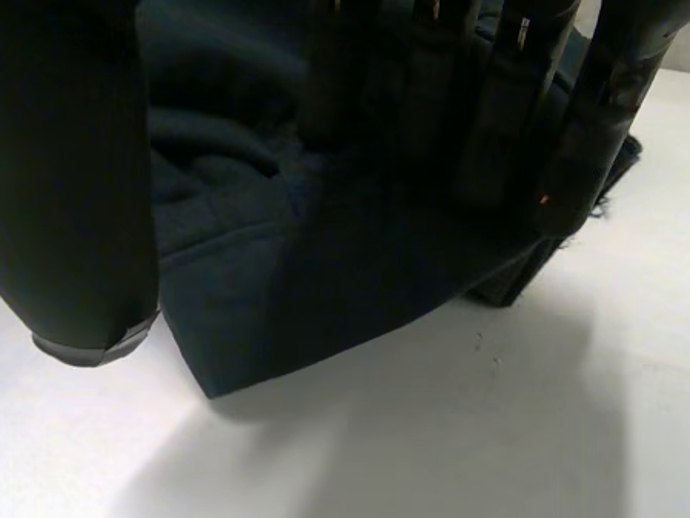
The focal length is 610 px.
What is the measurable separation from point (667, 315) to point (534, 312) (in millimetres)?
50

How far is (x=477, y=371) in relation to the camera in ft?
0.59

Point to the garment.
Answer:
[318,275]

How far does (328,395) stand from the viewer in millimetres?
167

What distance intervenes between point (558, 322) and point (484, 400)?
52 millimetres

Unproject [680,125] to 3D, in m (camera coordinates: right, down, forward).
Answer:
(0.237, -0.094, 0.431)

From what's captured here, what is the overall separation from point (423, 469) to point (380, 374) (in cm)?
3.4

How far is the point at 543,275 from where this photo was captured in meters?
0.23

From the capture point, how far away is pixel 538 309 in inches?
8.27

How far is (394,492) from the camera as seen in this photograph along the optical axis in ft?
0.47

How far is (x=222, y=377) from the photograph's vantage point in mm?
157

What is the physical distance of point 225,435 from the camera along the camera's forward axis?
0.15 metres

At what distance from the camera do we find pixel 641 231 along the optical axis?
0.27 metres

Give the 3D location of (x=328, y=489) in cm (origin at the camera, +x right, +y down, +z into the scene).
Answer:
(-0.4, 5.5, 14.2)
